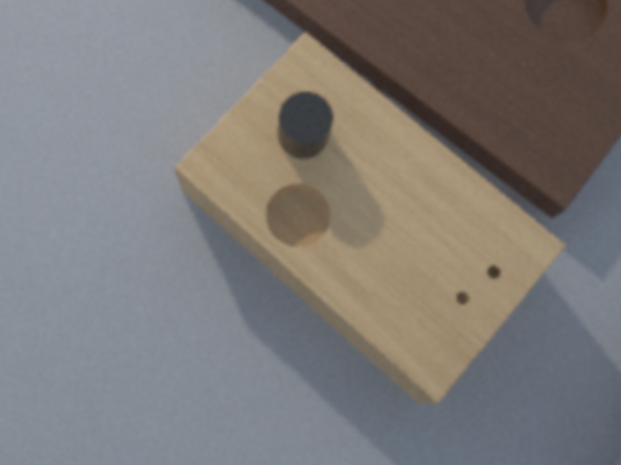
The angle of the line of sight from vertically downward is 12 deg.
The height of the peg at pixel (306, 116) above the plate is 0.019 m.
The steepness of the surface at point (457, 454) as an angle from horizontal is 0 deg.
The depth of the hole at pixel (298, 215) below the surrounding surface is 0.010 m.
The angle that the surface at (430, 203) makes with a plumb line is 90 deg.
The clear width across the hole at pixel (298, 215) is 0.023 m.
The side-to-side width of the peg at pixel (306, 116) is 0.019 m.
